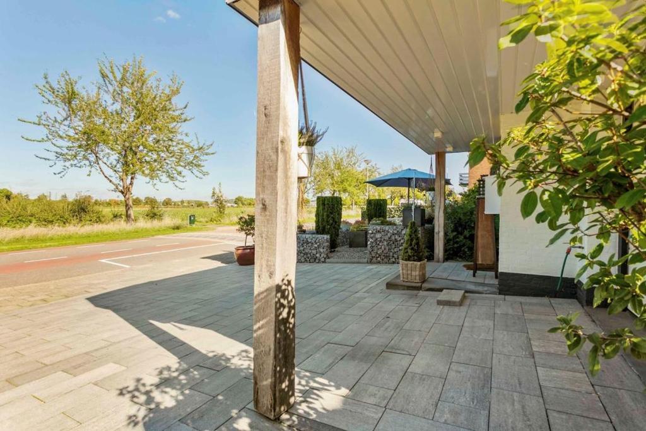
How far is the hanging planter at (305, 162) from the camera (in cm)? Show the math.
Edges: (306, 145), (305, 178)
Real size ~ 24.3 cm
Size in pixels = sqrt((306 - 305)**2 + (178 - 145)**2) = 33 px
Focal length ~ 320 px
Distance = focal length * real size / size in pixels = 320 * 24.3 / 33 = 235.6 cm
